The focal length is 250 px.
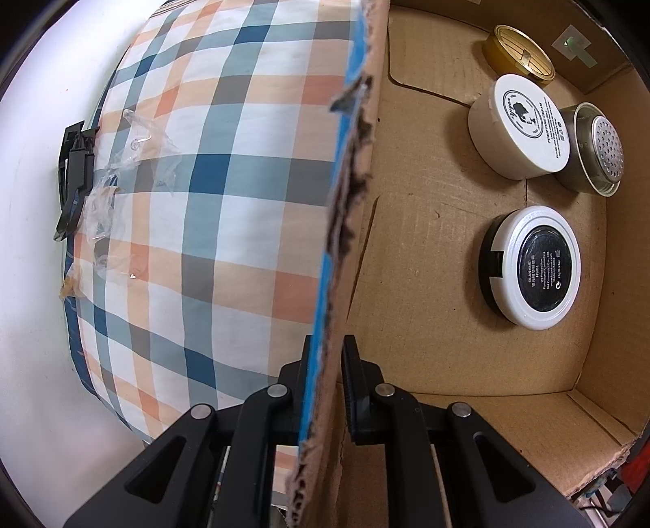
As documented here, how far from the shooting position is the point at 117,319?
7.25 inches

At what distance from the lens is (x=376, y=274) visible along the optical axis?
14.4 cm

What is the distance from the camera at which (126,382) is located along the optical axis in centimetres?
19.2

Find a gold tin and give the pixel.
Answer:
(520, 55)

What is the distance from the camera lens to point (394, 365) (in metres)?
0.148

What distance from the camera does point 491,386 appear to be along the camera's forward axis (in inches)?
5.63

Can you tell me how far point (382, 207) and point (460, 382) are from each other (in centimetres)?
13.0

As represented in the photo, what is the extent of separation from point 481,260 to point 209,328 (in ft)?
0.638

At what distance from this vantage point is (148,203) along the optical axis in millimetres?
165

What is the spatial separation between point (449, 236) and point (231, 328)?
0.158m

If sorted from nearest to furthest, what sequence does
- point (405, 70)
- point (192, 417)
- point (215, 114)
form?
point (192, 417)
point (405, 70)
point (215, 114)

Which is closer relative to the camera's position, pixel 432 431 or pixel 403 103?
pixel 432 431

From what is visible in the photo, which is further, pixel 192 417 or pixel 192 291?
pixel 192 291

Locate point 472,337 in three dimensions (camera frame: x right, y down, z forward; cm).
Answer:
(9.6, 4.0, 14.2)

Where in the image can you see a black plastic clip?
(75, 175)

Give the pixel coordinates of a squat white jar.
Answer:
(518,128)

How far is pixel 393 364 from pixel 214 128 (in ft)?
0.697

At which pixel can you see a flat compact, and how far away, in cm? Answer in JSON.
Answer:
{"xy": [532, 266], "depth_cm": 10.7}

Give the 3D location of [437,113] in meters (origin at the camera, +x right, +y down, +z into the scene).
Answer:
(0.075, -0.112, 0.132)

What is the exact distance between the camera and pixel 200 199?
0.523 ft

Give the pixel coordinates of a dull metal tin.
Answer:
(593, 148)

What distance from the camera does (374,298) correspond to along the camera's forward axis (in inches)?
5.71
